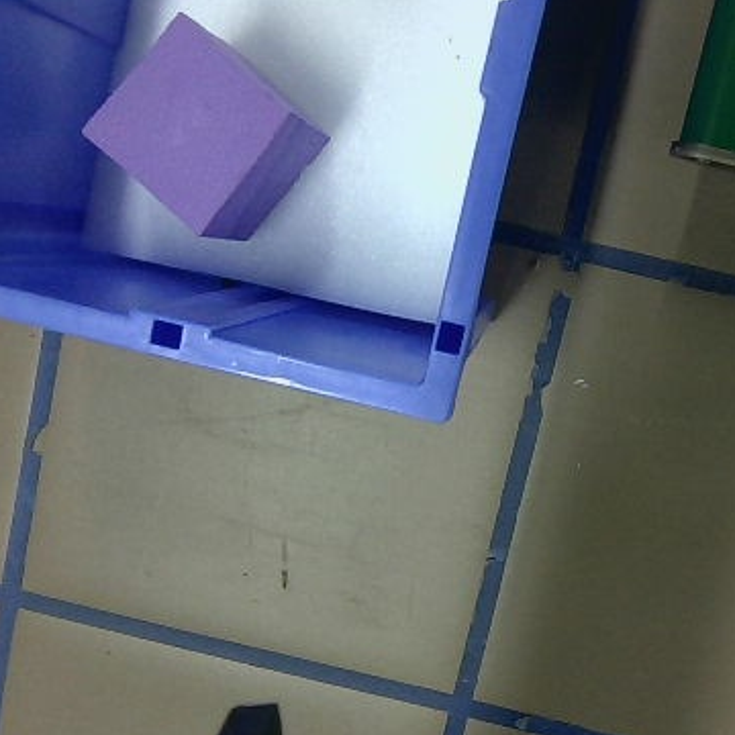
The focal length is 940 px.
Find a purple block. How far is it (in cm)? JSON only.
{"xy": [192, 125], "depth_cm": 35.4}
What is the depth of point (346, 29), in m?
0.403
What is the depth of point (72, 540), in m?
0.482
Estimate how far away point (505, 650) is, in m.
0.473
